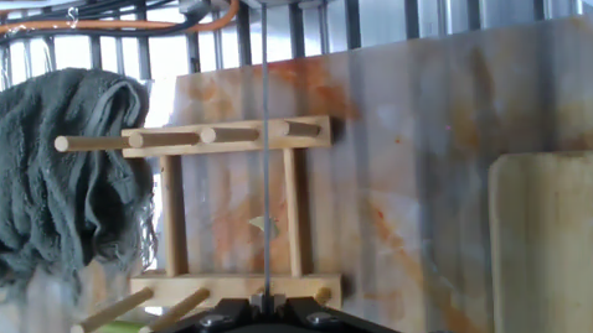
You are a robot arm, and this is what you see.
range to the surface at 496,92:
0.369 meters
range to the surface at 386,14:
0.380 meters
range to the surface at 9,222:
0.405 meters
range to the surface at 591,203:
0.345 meters
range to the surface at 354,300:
0.394 meters
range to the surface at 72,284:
0.437 meters
